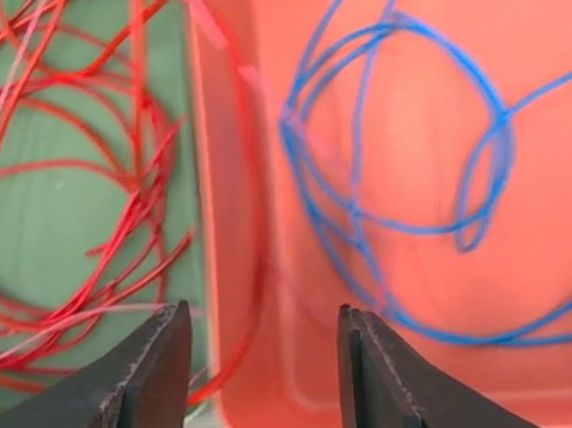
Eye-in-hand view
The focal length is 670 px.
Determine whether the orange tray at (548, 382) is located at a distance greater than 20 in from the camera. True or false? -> false
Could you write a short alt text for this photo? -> Two dark gripper fingertips above tangled red strands on a green surface and looping blue strands on an orange-red one.
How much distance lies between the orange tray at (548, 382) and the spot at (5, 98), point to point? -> 9.8 in
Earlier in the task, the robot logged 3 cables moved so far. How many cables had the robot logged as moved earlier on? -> It had logged 3 cables as moved.
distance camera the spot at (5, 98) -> 11.7 in
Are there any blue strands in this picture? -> Yes, there are loops of blue strand in view.
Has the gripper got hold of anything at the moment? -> Nothing can be seen held between the two dark fingertips, though a blurry red strand passes close to them.
